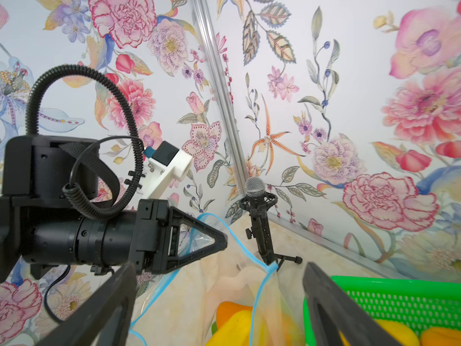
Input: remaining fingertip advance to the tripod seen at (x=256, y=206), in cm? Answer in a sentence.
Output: In the pointing direction, the distance still to close between the jaws and the tripod seen at (x=256, y=206) is 31.1 centimeters.
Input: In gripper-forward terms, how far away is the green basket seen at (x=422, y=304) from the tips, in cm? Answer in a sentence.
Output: The approach-axis offset between the TCP and the green basket seen at (x=422, y=304) is 12.3 centimeters.
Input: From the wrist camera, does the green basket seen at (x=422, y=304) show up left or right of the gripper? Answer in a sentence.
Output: With the gripper as reference, the green basket seen at (x=422, y=304) sits to the right.
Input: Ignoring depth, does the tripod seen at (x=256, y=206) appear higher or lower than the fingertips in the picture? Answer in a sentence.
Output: The tripod seen at (x=256, y=206) is higher in the picture.
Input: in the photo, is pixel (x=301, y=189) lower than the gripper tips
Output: No.
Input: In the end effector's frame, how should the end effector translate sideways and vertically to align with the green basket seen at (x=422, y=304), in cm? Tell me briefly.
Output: Go 31.5 centimeters right and 23.2 centimeters down.
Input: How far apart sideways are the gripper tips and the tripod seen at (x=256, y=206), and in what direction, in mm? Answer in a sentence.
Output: I need to move sideways to line up with the tripod seen at (x=256, y=206), and the move is 78 millimeters right.
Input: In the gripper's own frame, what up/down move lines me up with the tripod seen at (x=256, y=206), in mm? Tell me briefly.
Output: Go 197 millimeters down.
